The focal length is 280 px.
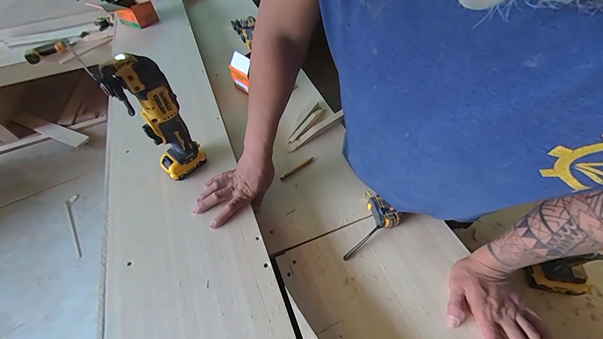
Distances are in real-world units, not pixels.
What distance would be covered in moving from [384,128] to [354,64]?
0.085 meters

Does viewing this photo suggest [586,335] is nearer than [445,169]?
No

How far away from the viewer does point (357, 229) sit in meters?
0.569

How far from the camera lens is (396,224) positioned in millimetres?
554

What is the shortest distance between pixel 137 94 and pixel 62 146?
1.754 m

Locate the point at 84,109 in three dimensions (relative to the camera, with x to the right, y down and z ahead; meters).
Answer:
(-1.529, -0.420, 1.911)

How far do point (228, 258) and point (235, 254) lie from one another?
0.014 m

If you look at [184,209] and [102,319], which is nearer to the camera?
[102,319]

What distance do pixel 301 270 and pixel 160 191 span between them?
1.132ft

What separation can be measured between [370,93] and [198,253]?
0.408 metres

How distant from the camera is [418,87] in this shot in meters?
0.248

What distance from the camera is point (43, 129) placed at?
5.753ft

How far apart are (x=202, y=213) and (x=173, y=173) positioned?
0.110 m

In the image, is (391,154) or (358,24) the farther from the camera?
(391,154)

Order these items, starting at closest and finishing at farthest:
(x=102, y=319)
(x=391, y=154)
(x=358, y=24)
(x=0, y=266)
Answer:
(x=358, y=24)
(x=391, y=154)
(x=102, y=319)
(x=0, y=266)

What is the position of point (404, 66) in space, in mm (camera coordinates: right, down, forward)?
(89, -89, 241)

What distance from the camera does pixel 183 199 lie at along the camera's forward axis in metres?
0.569

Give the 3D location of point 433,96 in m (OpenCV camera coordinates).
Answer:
(0.117, -0.064, 0.247)

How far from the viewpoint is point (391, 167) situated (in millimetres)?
385

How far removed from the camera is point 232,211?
53.4cm

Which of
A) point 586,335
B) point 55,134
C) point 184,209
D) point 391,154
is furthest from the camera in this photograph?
point 55,134

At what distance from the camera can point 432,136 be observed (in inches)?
11.10

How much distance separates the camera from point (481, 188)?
0.301m
